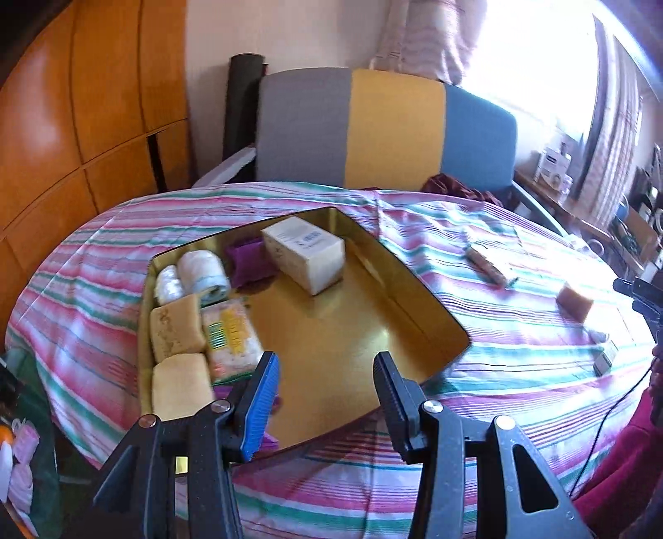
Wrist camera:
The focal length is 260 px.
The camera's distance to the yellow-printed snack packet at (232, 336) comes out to 9.1 in.
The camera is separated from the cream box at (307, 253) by 10.3 in.
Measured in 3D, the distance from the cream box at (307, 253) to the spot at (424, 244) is 8.5 in.
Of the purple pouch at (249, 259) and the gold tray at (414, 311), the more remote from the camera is the purple pouch.
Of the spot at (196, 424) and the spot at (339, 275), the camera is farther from the spot at (339, 275).
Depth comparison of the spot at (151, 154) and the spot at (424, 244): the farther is the spot at (151, 154).
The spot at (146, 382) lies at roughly 6.6 in from the camera.
